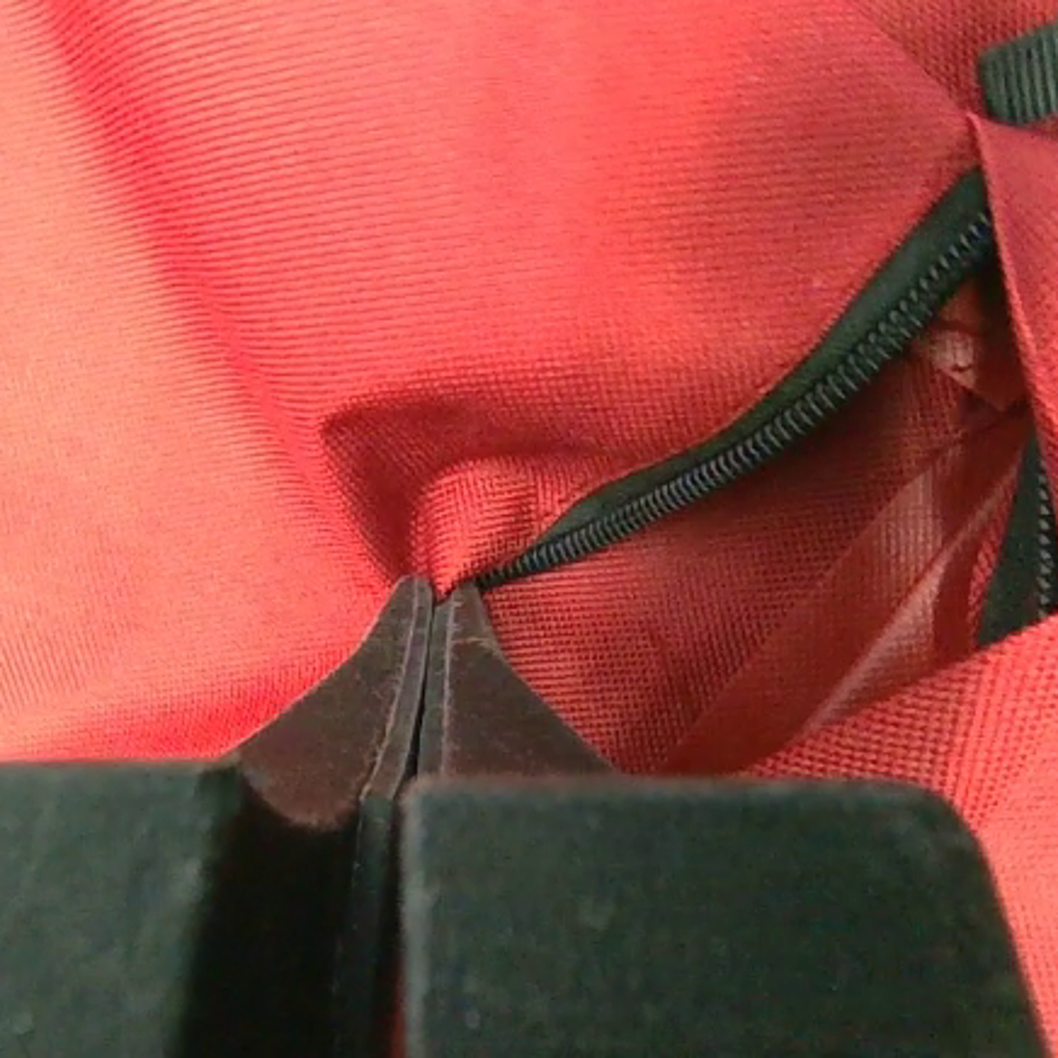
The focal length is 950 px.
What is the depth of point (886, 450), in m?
0.122
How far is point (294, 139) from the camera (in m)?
0.122
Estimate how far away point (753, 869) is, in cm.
3.2
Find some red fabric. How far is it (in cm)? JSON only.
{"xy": [195, 268], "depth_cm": 13.3}
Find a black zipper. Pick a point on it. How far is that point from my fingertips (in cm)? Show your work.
Where the fingertips would meet: pixel (438, 607), depth ≈ 14.9 cm
Black zipper: pixel (950, 246), depth ≈ 11.0 cm
Ahead = object depth - fingertip depth = 11.0 - 14.9 = -3.9 cm
Right of the fingertips ≈ 6.1 cm
Down from the fingertips ≈ -4.7 cm
Straight-line distance = sqrt(ahead^2 + right^2 + down^2) = sqrt((-3.9)^2 + 6.1^2 + (-4.7)^2) = 8.6 cm
